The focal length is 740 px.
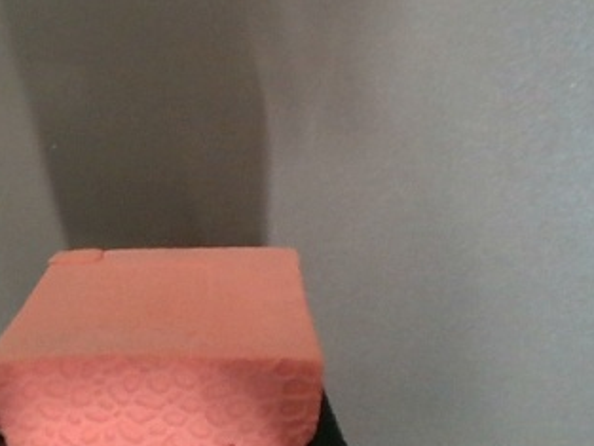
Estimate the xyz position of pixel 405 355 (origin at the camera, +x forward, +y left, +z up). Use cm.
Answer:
(23.4, -3.2, -4.0)

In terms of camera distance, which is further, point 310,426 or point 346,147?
point 346,147

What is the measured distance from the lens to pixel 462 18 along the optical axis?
0.607 feet

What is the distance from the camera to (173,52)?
0.658ft

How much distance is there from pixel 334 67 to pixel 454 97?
3.2 centimetres

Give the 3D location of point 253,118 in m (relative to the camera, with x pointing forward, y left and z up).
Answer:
(0.206, 0.013, 0.030)

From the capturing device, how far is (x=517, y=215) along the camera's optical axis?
8.16 inches

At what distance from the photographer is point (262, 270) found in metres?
0.170

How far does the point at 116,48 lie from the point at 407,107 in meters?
0.083

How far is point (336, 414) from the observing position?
0.817ft

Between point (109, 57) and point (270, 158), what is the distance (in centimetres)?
5.5

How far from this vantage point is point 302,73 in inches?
7.79

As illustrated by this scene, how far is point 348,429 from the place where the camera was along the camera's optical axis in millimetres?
251

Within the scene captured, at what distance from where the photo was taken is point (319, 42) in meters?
0.193

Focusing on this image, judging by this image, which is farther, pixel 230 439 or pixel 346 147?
pixel 346 147

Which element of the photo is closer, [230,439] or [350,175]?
[230,439]

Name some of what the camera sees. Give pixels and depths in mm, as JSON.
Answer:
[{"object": "orange block", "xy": [154, 424], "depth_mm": 127}]

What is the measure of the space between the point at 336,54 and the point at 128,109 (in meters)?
0.063
